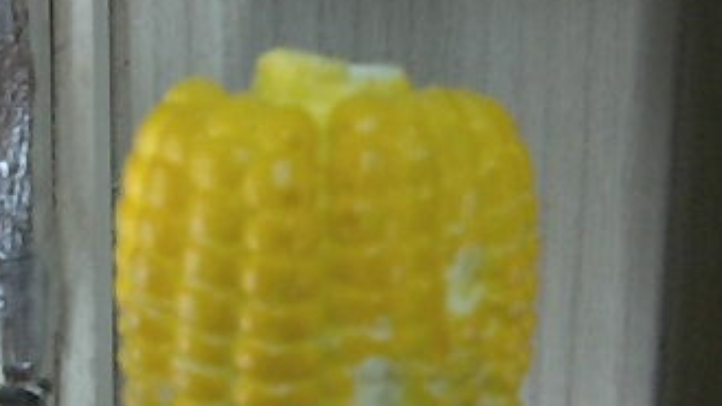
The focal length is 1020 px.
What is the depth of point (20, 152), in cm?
18.9
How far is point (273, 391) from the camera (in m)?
0.107
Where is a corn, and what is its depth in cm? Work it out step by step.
Location: (328, 224)
Endpoints: (121, 350), (529, 350)
Apparent size = 529 - 121 = 408 px
Physical size ≈ 4.6 cm
Depth = focal length · physical size / apparent size = 1020 · 4.6 / 408 = 11.5 cm
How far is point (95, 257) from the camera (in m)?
0.225
